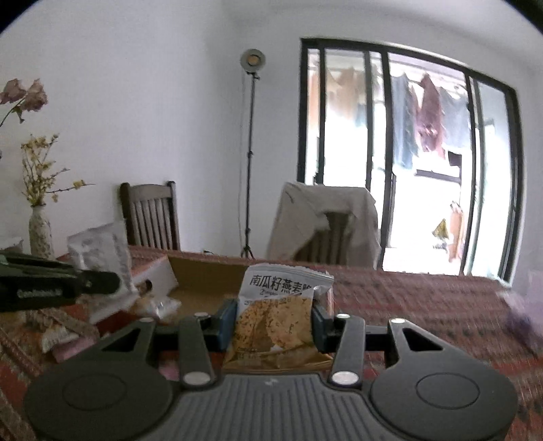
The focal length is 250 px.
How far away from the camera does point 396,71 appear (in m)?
2.003

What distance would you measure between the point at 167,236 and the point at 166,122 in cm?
60.6

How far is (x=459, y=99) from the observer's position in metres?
2.034

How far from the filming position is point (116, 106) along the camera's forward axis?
76.0cm

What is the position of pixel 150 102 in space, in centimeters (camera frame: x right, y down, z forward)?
(-58.0, -68.1, 96.6)

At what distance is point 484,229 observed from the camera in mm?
1806

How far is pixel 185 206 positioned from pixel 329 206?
0.846 meters

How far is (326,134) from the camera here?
74.33 inches

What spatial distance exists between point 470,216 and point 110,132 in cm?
265.5

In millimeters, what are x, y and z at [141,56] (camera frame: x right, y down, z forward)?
(-597, -862, 792)

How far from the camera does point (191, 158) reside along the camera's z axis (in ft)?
4.754

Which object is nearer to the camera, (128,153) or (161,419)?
(161,419)

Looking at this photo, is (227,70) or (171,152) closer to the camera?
(171,152)

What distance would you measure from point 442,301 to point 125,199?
3.638 ft

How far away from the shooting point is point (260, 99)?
181.3 centimetres

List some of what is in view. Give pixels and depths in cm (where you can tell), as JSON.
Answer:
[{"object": "wider oat-crisp packet", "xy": [277, 315], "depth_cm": 13.0}, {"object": "crumpled white bag", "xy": [97, 253]}]

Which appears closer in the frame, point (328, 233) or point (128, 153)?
point (128, 153)

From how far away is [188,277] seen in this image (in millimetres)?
500
